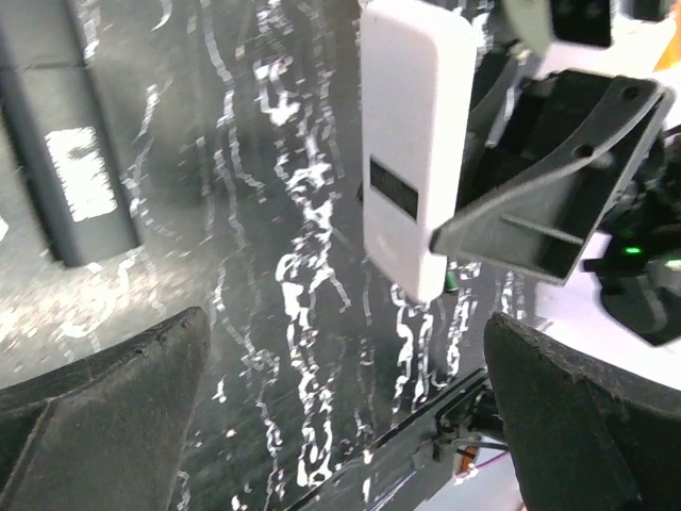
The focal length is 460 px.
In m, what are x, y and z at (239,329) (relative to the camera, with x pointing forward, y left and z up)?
(0.319, 0.069, -0.051)

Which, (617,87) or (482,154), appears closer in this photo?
(617,87)

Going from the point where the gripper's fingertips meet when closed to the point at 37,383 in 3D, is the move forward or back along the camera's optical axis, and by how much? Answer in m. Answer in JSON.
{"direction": "back", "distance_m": 0.063}

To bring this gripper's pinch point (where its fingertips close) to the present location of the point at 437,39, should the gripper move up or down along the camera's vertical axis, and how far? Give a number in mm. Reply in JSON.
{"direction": "up", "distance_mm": 88}

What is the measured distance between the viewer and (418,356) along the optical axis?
1.647 ft

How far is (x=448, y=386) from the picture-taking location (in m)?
0.568

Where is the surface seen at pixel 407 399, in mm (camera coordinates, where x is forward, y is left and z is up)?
(498, -73, -157)

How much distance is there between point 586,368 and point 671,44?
1.638ft

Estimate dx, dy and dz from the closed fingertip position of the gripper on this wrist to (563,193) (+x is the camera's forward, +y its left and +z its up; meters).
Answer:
(0.064, -0.104, 0.048)

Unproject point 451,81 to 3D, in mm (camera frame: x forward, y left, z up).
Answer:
(153, -37, 58)

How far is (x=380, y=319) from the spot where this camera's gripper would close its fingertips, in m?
0.295

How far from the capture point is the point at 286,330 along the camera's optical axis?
1.154 ft

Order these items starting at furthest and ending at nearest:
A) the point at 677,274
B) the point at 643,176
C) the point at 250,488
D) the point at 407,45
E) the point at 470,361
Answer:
1. the point at 470,361
2. the point at 250,488
3. the point at 677,274
4. the point at 643,176
5. the point at 407,45

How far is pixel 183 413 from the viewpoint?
126 millimetres

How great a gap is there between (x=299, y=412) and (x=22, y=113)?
0.278m

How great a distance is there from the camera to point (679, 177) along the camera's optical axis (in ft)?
0.817

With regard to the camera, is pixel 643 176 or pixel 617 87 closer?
pixel 617 87

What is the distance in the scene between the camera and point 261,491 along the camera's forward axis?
35.6 centimetres

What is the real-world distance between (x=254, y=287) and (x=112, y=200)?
11.8 centimetres

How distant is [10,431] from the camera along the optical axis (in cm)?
6.3

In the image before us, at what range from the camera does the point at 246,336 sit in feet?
1.065

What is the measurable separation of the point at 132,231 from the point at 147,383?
0.156 metres

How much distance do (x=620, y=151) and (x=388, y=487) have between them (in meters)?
0.430

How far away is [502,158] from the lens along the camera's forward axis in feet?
0.846

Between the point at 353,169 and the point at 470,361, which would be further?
the point at 470,361

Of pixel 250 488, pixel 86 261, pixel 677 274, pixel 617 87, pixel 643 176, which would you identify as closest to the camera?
pixel 617 87

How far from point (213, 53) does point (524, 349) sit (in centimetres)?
24.9
